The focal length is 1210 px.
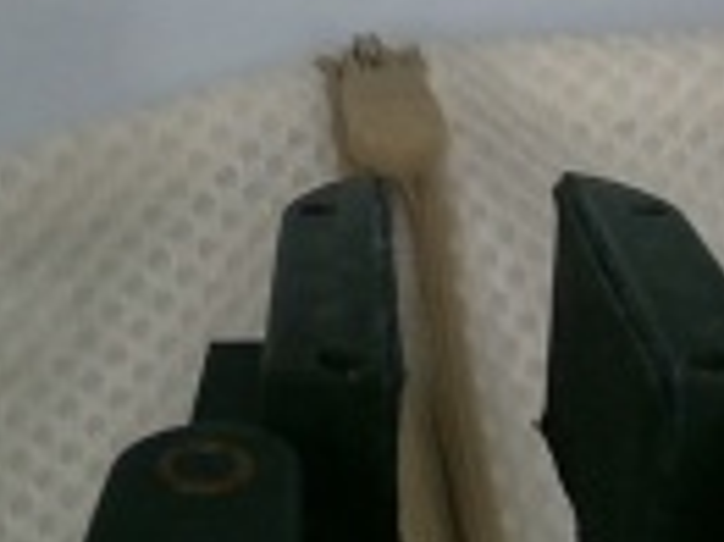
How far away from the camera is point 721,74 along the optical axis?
153 mm

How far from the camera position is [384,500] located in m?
0.08

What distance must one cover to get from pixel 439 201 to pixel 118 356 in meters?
0.04

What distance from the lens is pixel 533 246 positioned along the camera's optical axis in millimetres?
143

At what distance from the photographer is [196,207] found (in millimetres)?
143

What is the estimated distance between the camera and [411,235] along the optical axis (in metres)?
0.14

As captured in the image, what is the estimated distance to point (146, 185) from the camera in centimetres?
14.4

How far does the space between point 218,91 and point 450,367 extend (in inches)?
1.81

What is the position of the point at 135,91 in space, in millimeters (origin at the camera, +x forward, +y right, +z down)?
(152, -29, -23)

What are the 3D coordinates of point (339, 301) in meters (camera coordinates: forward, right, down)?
(0.084, -0.002, 0.002)

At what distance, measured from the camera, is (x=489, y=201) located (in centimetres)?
14.3

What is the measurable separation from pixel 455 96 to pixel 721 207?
0.117 feet

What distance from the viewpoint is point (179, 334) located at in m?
0.14

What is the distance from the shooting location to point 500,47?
154 mm

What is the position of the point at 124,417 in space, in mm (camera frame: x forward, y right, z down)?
(136, -27, 16)
